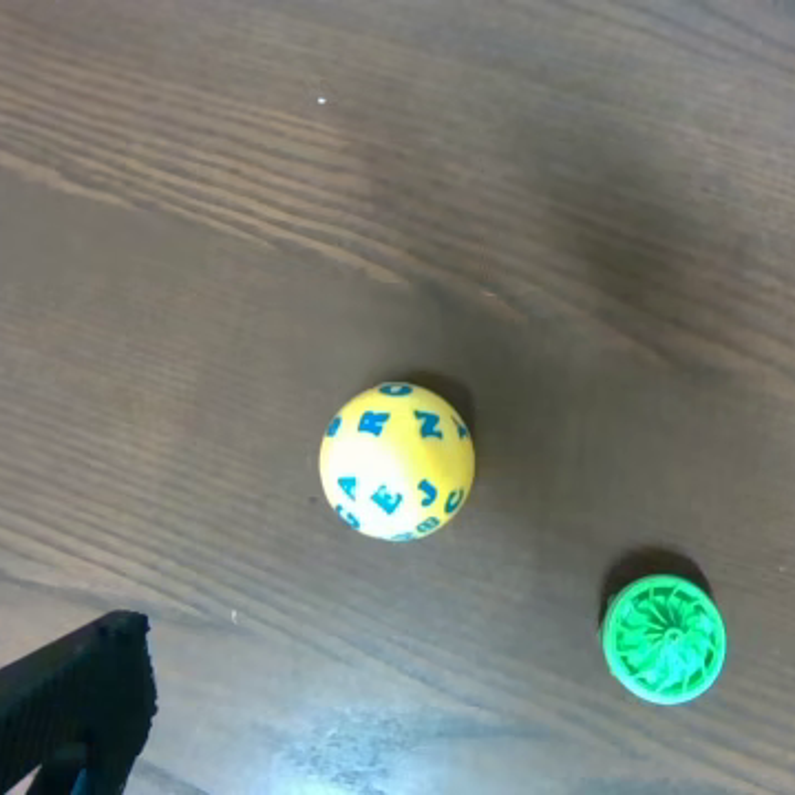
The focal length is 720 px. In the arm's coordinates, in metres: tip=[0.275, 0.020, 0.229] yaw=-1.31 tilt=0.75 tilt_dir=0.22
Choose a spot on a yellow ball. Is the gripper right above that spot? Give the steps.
Yellow ball: at (398, 444)
Where the gripper would land: (460, 627)
Offset right in the image ≈ -0.026 m
Offset up in the image ≈ 0.069 m
Image right, in the arm's axes = (cos(yaw), sin(yaw)) = (cos(-1.31), sin(-1.31)) = (0.258, -0.966)
Image up, in the arm's axes = (-sin(yaw), cos(yaw)) = (0.966, 0.258)
Move = offset right * image right + offset up * image up = -0.026 * (0.258, -0.966) + 0.069 * (0.966, 0.258) = (0.060, 0.043) m
New position = tip + move = (0.275, 0.020) + (0.060, 0.043) = (0.335, 0.063) m
Distance to move = sqrt(0.060^2 + 0.043^2) = 0.074 m
Lined up (within 0.02 m)? 0.074 >= 0.02, so no
